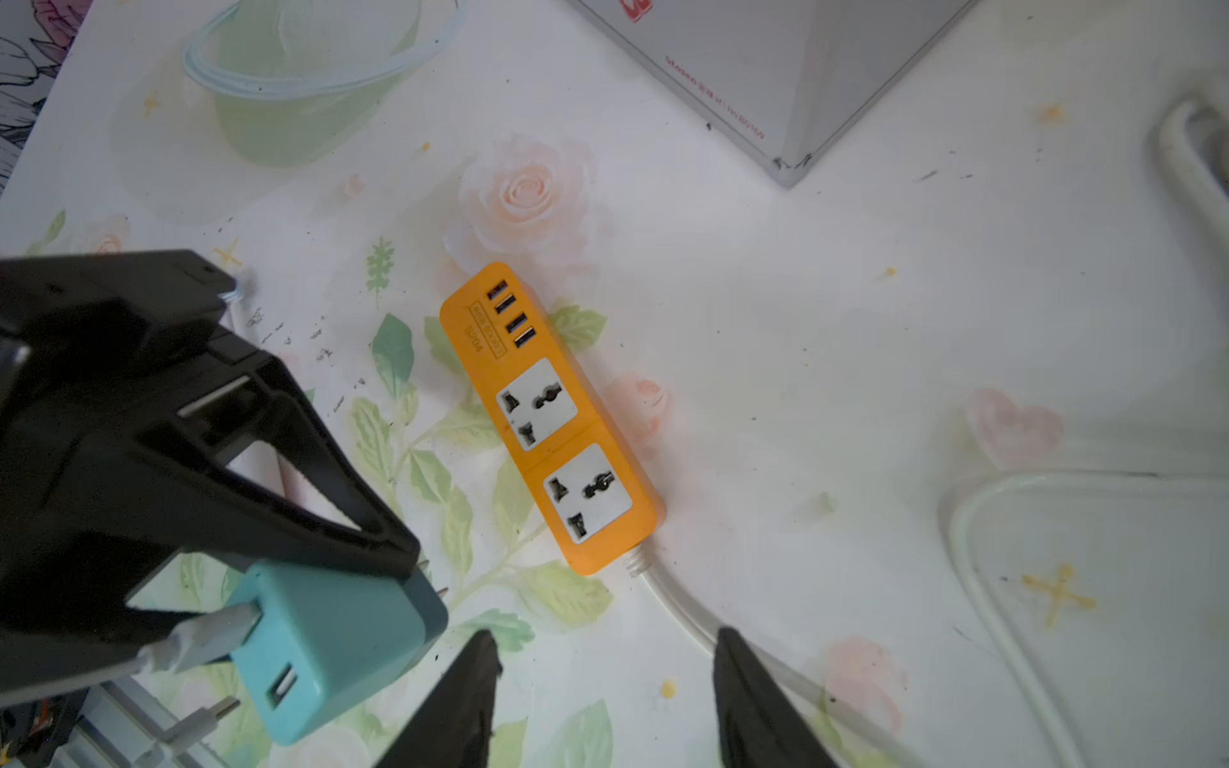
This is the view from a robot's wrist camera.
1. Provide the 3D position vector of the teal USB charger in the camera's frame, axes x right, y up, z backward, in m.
(-0.067, -0.058, -0.107)
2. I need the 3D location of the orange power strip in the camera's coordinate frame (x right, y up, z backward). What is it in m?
(-0.026, -0.012, -0.216)
